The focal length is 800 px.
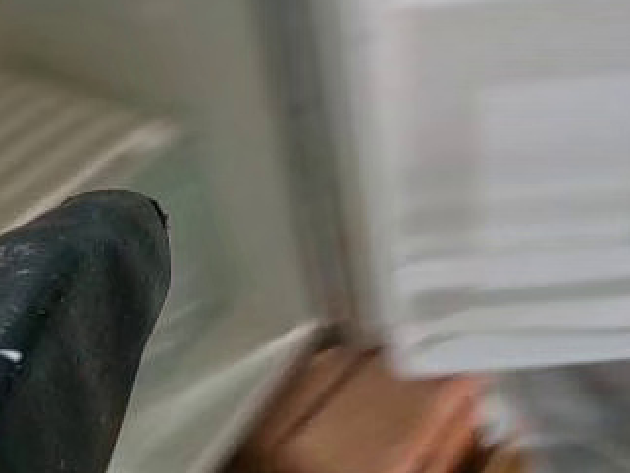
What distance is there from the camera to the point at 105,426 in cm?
8.6

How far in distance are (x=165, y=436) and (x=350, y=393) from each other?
18.8 cm

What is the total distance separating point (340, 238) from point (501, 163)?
15.0 centimetres

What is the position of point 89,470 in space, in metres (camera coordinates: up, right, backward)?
(-0.023, -0.022, -0.082)

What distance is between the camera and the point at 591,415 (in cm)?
97.6

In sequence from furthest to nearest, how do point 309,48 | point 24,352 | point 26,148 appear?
point 26,148 > point 309,48 > point 24,352

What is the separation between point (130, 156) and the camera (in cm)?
66.7

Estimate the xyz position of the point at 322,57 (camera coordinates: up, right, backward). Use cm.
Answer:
(11.5, 0.4, -50.9)

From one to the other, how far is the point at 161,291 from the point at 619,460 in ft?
3.088

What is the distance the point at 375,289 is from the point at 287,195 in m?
0.124

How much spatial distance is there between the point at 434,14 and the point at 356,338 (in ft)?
1.311

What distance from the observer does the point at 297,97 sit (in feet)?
1.994

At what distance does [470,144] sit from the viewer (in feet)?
2.089

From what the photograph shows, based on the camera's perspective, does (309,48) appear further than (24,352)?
Yes

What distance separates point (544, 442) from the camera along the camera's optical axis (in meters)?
0.958

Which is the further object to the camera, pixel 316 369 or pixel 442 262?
pixel 316 369

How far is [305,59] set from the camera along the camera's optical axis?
22.77 inches

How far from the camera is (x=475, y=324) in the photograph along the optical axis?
2.226 feet

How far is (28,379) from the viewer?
0.066 m

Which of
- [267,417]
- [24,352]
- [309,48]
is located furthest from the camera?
[267,417]

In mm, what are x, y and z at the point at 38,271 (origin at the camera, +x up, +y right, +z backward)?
(-3, -25, -74)

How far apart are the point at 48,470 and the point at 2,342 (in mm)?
13

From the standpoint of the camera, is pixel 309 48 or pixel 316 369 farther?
pixel 316 369
